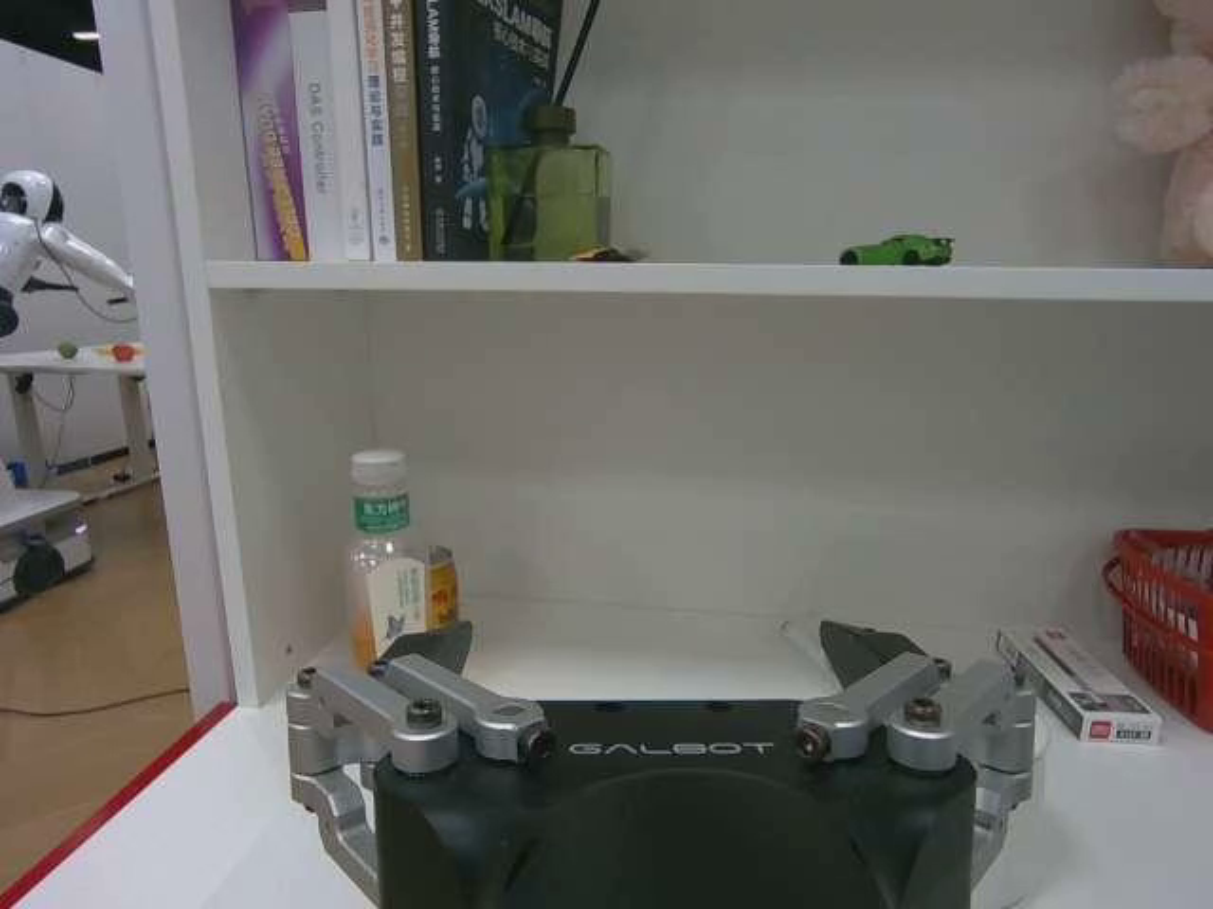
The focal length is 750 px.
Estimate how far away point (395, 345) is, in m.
0.75
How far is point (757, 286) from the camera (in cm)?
45.8
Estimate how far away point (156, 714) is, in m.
1.88
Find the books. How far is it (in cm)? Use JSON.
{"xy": [398, 124], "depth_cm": 51.6}
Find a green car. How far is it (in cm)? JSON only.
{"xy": [895, 252], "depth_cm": 54.3}
